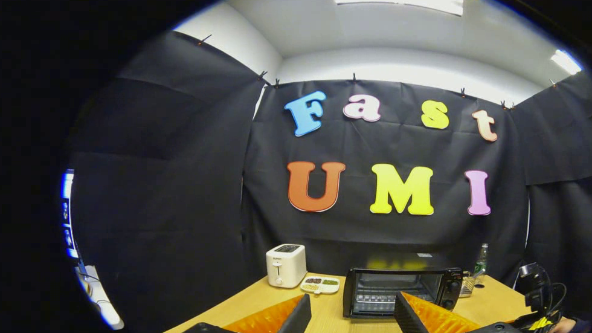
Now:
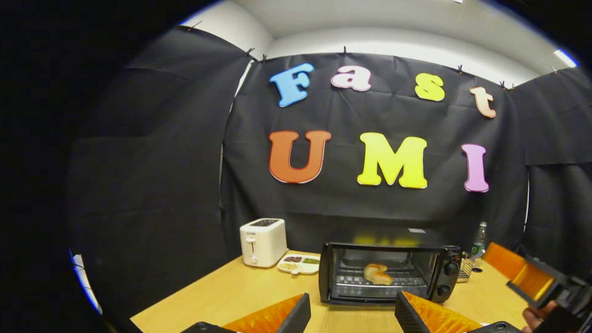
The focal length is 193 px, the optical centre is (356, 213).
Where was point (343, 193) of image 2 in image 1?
[357, 220]
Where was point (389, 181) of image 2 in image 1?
[399, 209]
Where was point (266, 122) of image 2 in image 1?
[283, 151]
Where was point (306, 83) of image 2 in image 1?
[320, 113]
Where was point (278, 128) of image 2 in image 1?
[295, 158]
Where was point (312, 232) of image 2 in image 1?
[330, 257]
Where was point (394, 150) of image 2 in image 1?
[403, 180]
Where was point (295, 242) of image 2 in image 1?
[313, 265]
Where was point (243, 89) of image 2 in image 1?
[259, 116]
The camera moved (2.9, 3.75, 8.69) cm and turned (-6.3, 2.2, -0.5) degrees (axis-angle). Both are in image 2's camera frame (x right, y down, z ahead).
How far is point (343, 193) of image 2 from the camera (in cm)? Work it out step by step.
Match in image 1: (357, 220)
Lens distortion: small
Corrected for the turn = (357, 220) rotated by (6.3, -2.2, 0.5) degrees = (350, 199)
Parallax in x = 350 - 343 = 7 px, too small to triangulate
Estimated depth ≈ 83.6 cm
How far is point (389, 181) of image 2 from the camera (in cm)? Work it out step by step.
Match in image 1: (399, 209)
Lens distortion: small
Corrected for the turn = (399, 209) rotated by (6.3, -2.2, 0.5) degrees = (392, 188)
Parallax in y = 188 - 181 = 7 px, too small to triangulate
Estimated depth ≈ 84.0 cm
